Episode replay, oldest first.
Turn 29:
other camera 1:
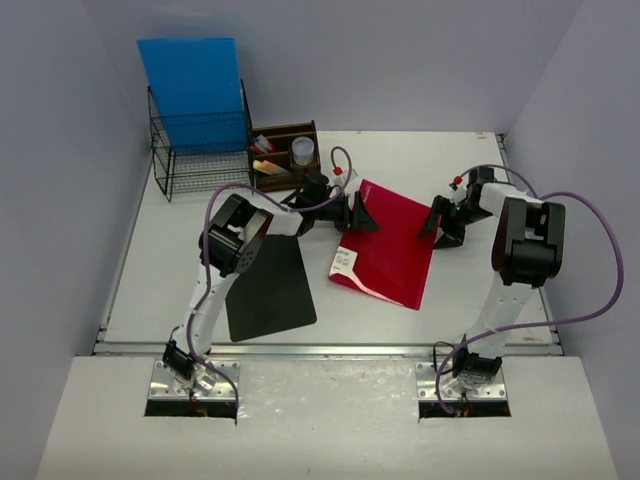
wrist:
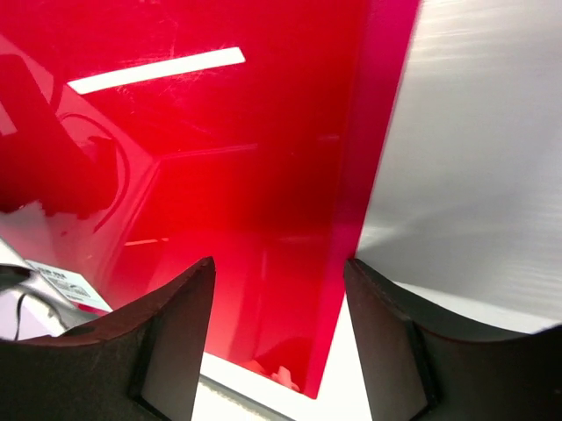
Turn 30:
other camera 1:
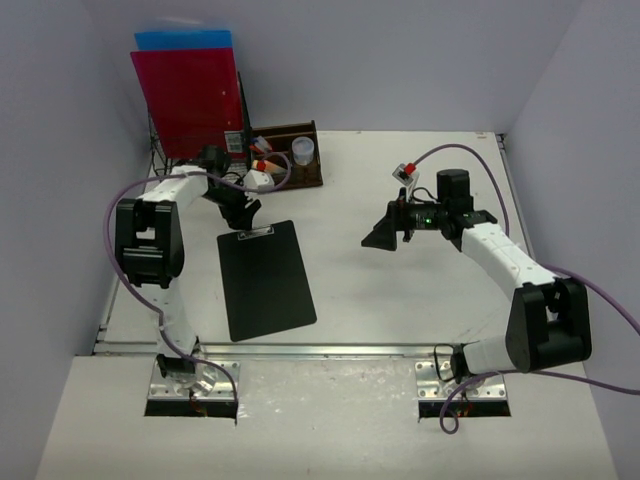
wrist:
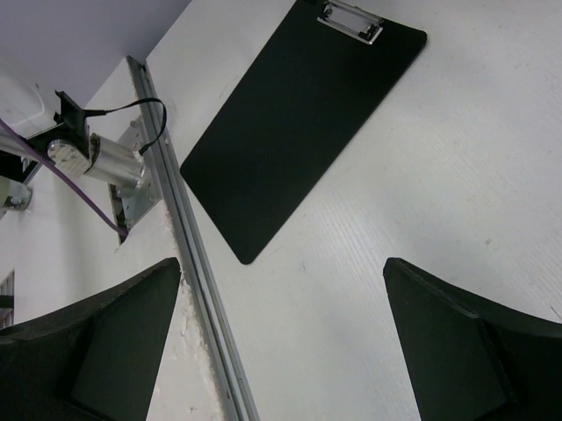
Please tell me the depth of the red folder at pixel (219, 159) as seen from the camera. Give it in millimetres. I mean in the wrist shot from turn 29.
about 144 millimeters
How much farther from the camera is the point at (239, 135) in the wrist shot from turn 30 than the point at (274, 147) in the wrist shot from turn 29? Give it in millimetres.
333 millimeters
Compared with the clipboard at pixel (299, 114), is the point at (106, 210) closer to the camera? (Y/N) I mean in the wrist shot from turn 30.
N
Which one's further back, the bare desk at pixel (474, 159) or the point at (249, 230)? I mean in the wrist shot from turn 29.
the point at (249, 230)
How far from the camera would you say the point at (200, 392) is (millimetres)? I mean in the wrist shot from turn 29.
about 476 millimeters
